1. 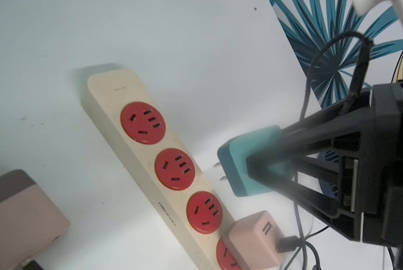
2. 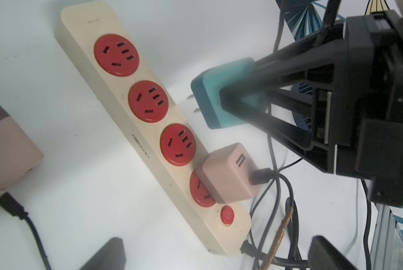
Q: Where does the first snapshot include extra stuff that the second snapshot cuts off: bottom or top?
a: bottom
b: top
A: b
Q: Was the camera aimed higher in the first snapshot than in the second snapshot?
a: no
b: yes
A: b
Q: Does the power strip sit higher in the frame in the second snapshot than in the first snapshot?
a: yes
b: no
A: a
